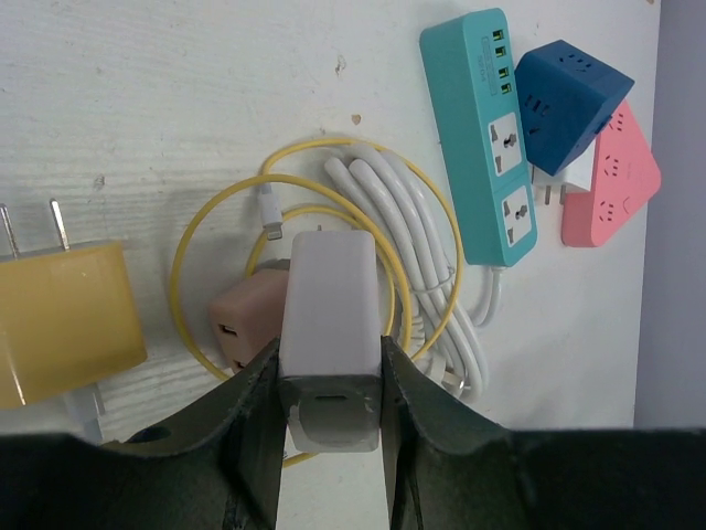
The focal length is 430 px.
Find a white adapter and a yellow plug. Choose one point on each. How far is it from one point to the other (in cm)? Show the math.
White adapter: at (329, 347), depth ≈ 11.5 cm
Yellow plug: at (70, 322), depth ≈ 12.8 cm
Gap in the image plane ≈ 7.9 cm
Depth gap = 12.8 - 11.5 = 1.3 cm
Distance = sqrt(gap in the image plane^2 + depth gap^2) = sqrt(7.9^2 + 1.3^2) = 8.0 cm
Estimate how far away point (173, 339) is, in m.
0.175
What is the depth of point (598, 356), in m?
0.508
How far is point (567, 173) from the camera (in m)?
0.339
